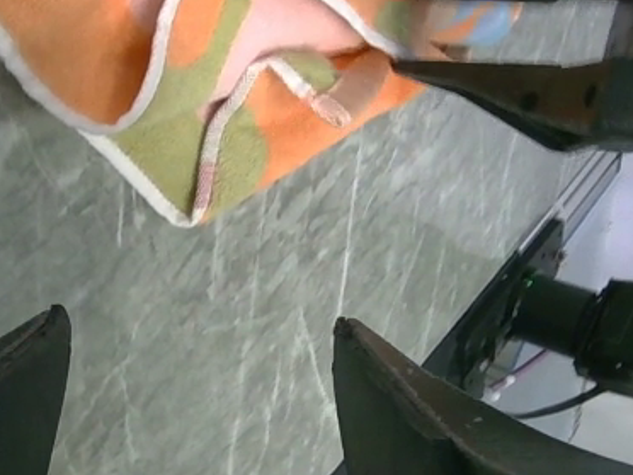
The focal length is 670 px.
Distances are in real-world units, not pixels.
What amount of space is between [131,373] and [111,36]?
13.5 cm

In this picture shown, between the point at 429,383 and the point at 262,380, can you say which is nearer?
the point at 429,383

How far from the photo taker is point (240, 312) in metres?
0.31

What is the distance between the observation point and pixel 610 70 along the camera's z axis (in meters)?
0.20

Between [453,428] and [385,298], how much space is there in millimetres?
346

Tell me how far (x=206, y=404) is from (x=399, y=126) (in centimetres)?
18.7

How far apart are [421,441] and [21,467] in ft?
0.23

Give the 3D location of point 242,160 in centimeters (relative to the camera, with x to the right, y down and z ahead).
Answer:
(-3.0, -3.1, 26.6)

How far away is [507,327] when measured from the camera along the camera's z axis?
61.2 cm

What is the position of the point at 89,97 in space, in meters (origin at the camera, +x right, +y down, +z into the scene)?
(-0.070, -0.043, 0.198)

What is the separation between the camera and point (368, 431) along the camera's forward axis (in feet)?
0.38

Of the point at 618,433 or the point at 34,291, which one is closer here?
the point at 34,291

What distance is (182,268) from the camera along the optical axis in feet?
0.90

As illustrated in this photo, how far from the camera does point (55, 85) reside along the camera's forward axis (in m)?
0.19

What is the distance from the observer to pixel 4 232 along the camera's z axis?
201 mm

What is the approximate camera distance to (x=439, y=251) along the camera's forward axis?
48.0 cm

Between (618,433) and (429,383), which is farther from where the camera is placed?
(618,433)

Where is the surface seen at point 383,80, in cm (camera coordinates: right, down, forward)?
(2.7, -6.6, 28.7)

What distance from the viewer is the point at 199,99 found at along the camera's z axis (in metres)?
0.23

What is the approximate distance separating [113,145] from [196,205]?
0.145 feet

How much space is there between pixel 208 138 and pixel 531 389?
58.9 cm

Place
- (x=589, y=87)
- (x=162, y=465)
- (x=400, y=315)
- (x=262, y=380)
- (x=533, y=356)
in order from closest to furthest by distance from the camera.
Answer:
(x=589, y=87), (x=162, y=465), (x=262, y=380), (x=400, y=315), (x=533, y=356)

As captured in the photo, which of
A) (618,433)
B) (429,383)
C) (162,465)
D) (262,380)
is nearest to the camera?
(429,383)
